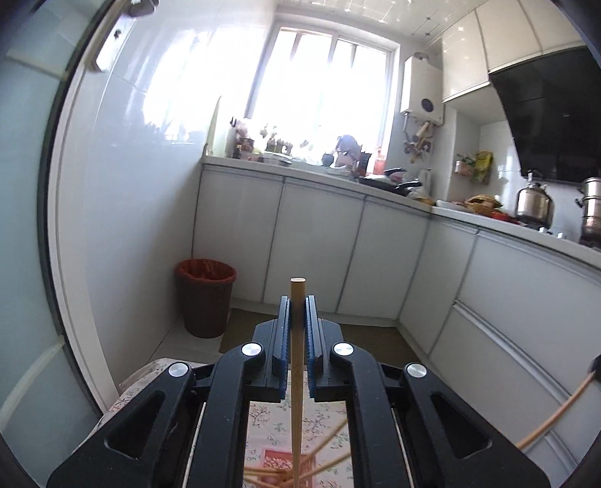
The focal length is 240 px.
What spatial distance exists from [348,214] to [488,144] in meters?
1.30

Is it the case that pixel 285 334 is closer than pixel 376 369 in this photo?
No

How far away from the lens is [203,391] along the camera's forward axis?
0.06 meters

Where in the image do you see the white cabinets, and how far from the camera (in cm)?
[318,241], 114.9 cm

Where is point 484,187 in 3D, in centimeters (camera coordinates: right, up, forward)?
(130.0, 40.2, 124.8)

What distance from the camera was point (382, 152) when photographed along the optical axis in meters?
1.64

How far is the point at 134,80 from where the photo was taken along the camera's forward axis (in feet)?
1.13

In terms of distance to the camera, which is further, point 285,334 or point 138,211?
point 138,211

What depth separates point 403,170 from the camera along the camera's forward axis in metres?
1.27

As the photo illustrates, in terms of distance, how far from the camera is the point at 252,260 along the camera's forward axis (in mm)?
1151

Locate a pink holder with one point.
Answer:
(272,460)

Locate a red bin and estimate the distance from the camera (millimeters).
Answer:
(205, 294), 875 millimeters

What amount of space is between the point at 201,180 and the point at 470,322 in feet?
4.44

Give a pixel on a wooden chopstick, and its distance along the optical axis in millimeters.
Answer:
(298, 362), 117 millimeters

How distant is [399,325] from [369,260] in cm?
49.0

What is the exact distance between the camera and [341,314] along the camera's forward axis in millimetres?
1274

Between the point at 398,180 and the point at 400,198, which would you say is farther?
the point at 398,180

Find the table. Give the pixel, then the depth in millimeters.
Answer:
[330, 424], 384 millimeters

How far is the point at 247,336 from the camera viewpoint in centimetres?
102.9

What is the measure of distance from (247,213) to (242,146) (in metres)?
0.65

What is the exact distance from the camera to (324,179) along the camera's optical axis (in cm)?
107.0

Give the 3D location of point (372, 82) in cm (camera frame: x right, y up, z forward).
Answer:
(60.4, 136.1, 157.4)
